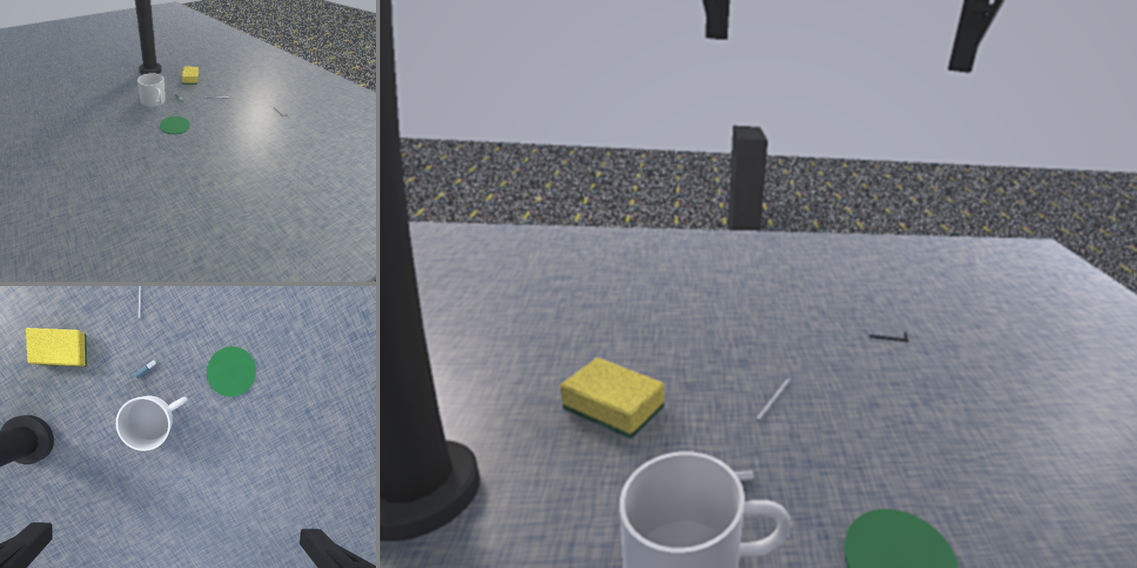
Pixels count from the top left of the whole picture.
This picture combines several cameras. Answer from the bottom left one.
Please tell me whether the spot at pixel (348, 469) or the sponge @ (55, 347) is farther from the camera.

In this photo, of the spot at pixel (348, 469) and the sponge @ (55, 347), the more distant one is the spot at pixel (348, 469).

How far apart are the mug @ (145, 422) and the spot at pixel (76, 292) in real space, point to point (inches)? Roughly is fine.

The actual distance between the mug @ (145, 422) and the spot at pixel (76, 292) is close to 10 inches.

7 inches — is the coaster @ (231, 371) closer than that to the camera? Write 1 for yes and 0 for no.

0

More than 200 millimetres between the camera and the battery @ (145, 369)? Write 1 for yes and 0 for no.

1

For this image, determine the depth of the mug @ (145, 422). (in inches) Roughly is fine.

In camera coordinates, the mug @ (145, 422) has a depth of 18 inches.

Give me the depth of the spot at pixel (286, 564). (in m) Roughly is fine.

From the lens, the spot at pixel (286, 564) is about 0.50 metres away.

